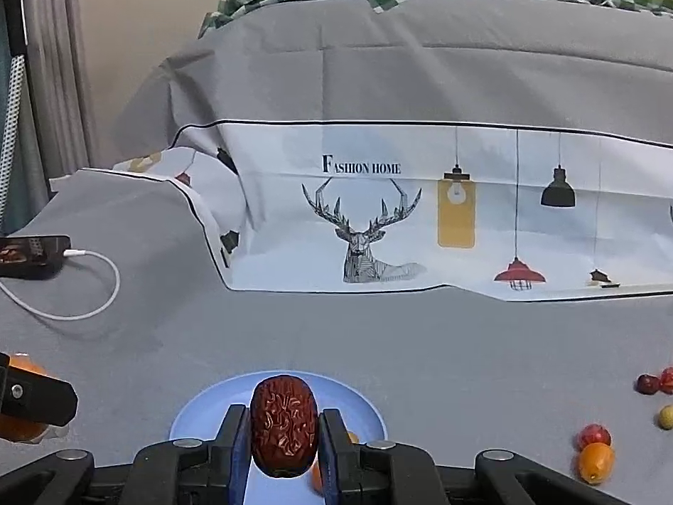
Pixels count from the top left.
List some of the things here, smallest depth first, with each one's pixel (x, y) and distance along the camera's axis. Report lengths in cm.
1. small red fruit: [595, 432]; 43.1 cm
2. small red fruit: [645, 384]; 49.4 cm

